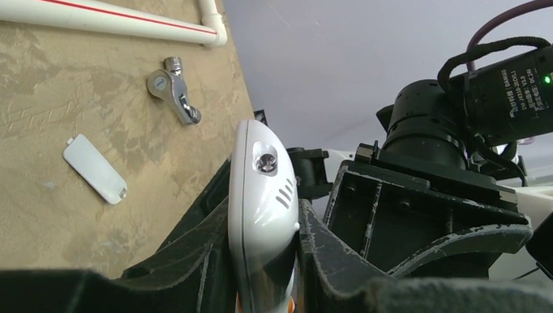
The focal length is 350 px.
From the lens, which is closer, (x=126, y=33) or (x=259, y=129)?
(x=259, y=129)

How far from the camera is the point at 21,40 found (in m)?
0.238

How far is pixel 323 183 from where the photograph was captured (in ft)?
1.573

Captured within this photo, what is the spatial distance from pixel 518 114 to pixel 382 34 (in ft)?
1.775

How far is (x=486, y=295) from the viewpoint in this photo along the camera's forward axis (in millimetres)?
32

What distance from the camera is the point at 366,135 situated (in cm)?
79.4

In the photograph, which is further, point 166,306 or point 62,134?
point 62,134

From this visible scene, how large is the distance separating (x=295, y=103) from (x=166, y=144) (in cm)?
44.0

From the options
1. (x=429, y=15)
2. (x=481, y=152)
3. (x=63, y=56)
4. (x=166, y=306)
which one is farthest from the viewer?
(x=429, y=15)

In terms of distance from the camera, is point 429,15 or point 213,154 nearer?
point 213,154

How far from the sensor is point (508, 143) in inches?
9.39

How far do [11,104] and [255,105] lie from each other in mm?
596

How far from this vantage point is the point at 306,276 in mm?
81

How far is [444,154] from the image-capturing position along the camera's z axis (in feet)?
0.702

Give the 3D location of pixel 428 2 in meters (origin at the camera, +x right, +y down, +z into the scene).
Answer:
(0.301, -0.304, 0.666)

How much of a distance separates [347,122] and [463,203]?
24.50 inches

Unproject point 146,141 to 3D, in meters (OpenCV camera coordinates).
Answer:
(-0.131, -0.015, 0.356)

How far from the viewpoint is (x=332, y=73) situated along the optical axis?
748 mm

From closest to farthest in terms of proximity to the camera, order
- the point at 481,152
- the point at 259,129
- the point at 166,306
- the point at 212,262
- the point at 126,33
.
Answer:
the point at 166,306, the point at 212,262, the point at 259,129, the point at 481,152, the point at 126,33

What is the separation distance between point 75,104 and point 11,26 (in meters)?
0.065

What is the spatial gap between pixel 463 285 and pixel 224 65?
617mm

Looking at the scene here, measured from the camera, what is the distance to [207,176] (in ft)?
1.565

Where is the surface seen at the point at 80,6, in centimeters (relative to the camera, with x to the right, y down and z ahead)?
(-14.8, -11.4, 26.2)
